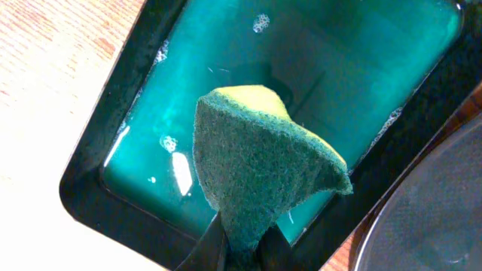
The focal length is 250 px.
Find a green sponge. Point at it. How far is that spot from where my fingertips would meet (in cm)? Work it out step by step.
Where the fingertips would meet: pixel (240, 222), depth ≈ 9.5 cm
Green sponge: pixel (263, 173), depth ≈ 7.2 cm
Ahead = object depth − fingertip depth = 7.2 − 9.5 = -2.3 cm
Right of the fingertips ≈ 0.7 cm
Down from the fingertips ≈ -2.3 cm
Straight-line distance = √(ahead² + right² + down²) = √((-2.3)² + 0.7² + (-2.3)²) = 3.3 cm
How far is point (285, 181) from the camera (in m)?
0.072
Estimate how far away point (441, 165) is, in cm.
19.1
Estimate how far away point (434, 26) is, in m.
0.169
